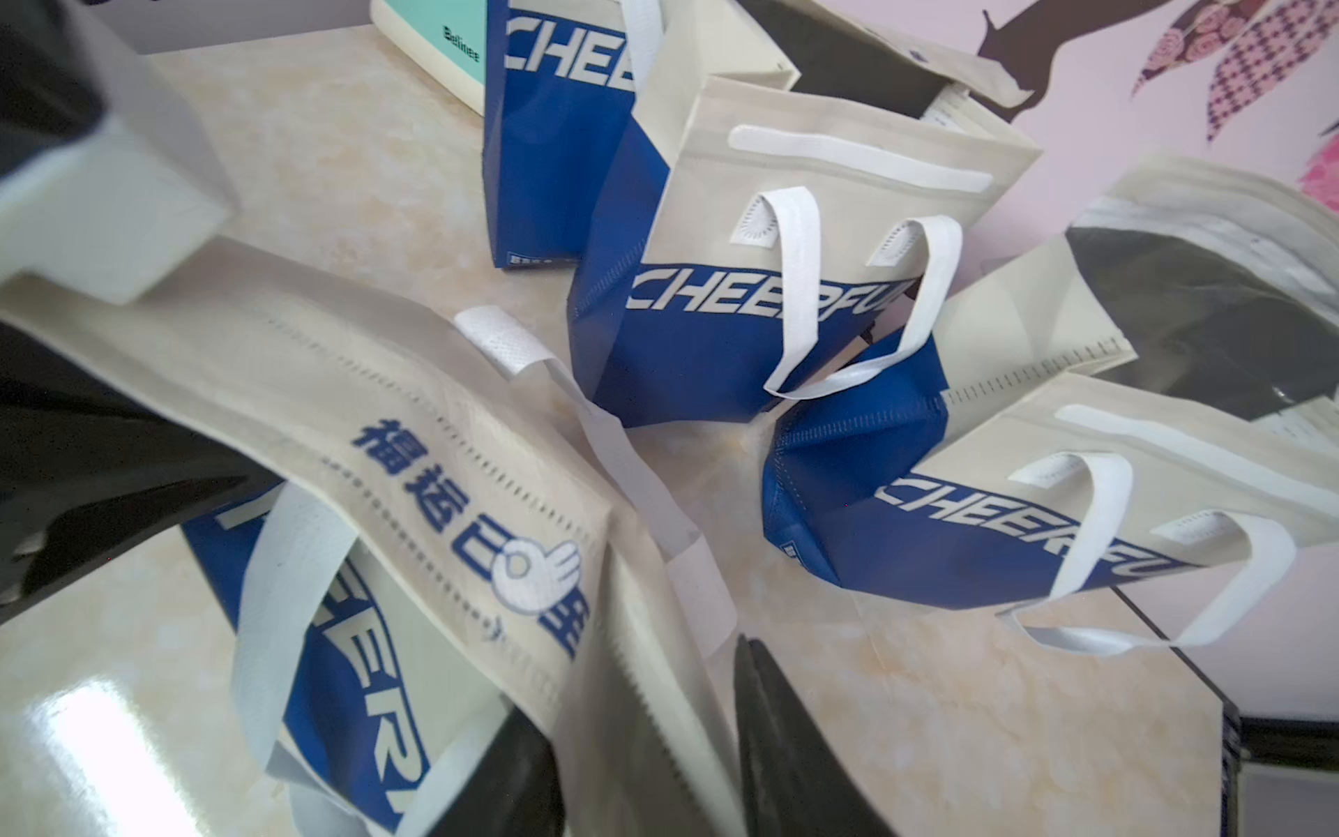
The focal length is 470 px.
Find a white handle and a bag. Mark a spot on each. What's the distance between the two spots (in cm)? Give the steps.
White handle: pixel (792, 201), depth ≈ 21.5 cm
Bag: pixel (741, 158), depth ≈ 19.7 cm
Difference across the image ≈ 2.8 cm
Depth difference = 21.5 − 19.7 = 1.8 cm
Straight-line distance = √(difference across the image² + depth difference²) = √(2.8² + 1.8²) = 3.3 cm
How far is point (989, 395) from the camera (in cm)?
25.0
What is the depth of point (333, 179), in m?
0.423
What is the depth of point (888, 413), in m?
0.303
